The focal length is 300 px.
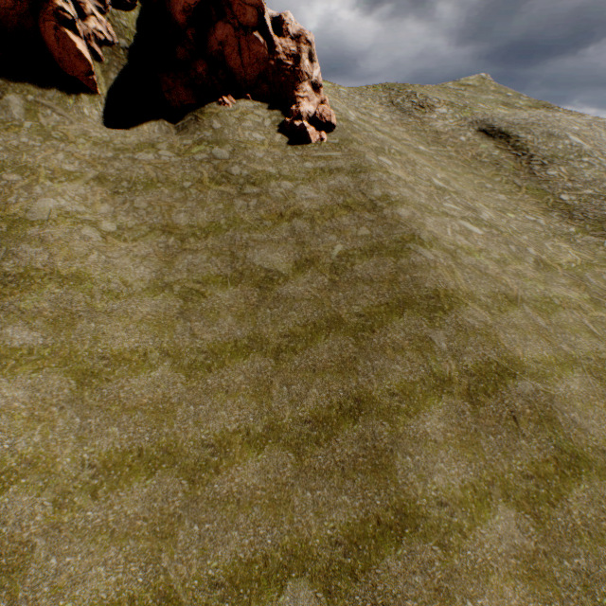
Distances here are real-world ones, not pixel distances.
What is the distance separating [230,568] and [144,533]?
7.55ft

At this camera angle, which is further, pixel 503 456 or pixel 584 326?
pixel 584 326

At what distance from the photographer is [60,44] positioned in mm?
15922

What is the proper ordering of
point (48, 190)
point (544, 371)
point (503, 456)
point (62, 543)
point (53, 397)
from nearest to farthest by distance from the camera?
1. point (62, 543)
2. point (53, 397)
3. point (503, 456)
4. point (544, 371)
5. point (48, 190)

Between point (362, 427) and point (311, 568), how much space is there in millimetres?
3687

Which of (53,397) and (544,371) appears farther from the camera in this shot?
(544,371)

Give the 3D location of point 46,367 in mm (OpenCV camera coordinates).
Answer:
(-7647, 1937, 9047)

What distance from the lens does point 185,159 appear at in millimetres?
16609

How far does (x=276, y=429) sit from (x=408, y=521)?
4.29m

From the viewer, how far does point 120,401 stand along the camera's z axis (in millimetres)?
9188

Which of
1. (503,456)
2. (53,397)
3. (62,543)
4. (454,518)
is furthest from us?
(503,456)

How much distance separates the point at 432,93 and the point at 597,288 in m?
39.0

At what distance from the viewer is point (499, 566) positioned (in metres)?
7.57

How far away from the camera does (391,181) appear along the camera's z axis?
17281 millimetres

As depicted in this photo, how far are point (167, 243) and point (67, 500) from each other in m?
9.53

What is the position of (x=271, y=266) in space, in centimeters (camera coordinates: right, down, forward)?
(-138, -158, 1317)

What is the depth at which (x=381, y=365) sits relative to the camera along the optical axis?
1061 cm

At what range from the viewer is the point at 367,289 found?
41.0ft

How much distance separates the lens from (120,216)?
13664 millimetres

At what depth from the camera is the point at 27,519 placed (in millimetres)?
7031

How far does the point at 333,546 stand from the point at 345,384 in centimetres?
432

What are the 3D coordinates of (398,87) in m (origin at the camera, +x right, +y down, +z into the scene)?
(13.23, -29.95, 42.12)

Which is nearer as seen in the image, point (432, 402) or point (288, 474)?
point (288, 474)
